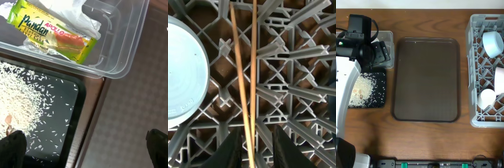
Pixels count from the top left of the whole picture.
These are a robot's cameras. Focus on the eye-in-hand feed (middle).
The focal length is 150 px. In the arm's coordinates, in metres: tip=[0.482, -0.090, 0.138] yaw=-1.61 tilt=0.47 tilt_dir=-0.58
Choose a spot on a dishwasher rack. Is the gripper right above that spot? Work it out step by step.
Dishwasher rack: pixel (307, 95)
Spot straight below the gripper: (232, 103)
Error right in the image: about 0.086 m
Error up in the image: about 0.017 m
Image right, in the arm's axes = (cos(yaw), sin(yaw)) = (cos(-1.61), sin(-1.61)) = (-0.039, -0.999)
Image up, in the arm's axes = (-sin(yaw), cos(yaw)) = (0.999, -0.039)
Move = error right * image right + error up * image up = 0.086 * (-0.039, -0.999) + 0.017 * (0.999, -0.039) = (0.014, -0.087) m
New position = tip + move = (0.482, -0.090) + (0.014, -0.087) = (0.496, -0.177) m
Distance to move = sqrt(0.014^2 + (-0.087)^2) = 0.088 m
Lined up (within 0.02 m)? 0.088 >= 0.02, so no
